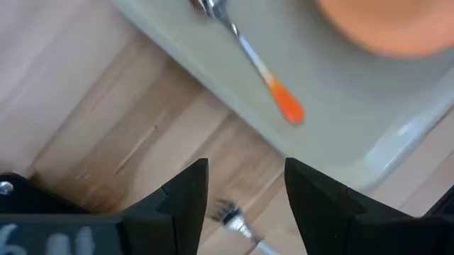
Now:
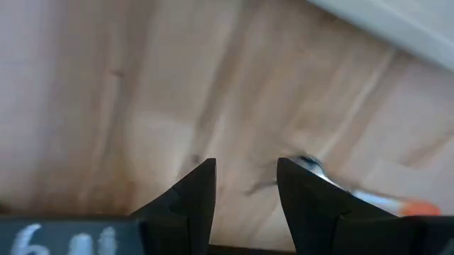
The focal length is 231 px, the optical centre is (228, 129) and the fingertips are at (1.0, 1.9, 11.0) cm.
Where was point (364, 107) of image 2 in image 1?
[272, 187]
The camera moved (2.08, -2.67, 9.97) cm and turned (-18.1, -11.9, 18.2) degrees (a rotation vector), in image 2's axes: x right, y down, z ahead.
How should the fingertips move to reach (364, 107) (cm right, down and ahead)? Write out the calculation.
Same point in image 1: (272, 187)
Lens distortion: small
With the camera's turn undone = (272, 187) rotated by (18.1, 11.9, -18.2) degrees = (328, 90)
Shift in x = 328 - 364 = -36 px
Pixels from centre = 328 - 228 = 100 px
Depth = (focal length × move right - pixels from centre × move ahead) / shift = (231 × 2.08 - 100 × 9.97) / (-36) = (480.48 - 997) / (-36) = -516.52 / (-36) = 14.3 cm
Right of the camera = (x - centre x) × depth / focal length = (364 - 228) × 14.3 / 231 = 8.4 cm
Down from the camera = (y - centre y) × depth / focal length = (107 - 129) × 14.3 / 231 = -1.4 cm
Offset = (right, down, depth) - fingertips = (8.4, -1.4, 14.3) - (1.0, 1.9, 11.0) = (7.4, -3.3, 3.3) cm
Between the fingers? no
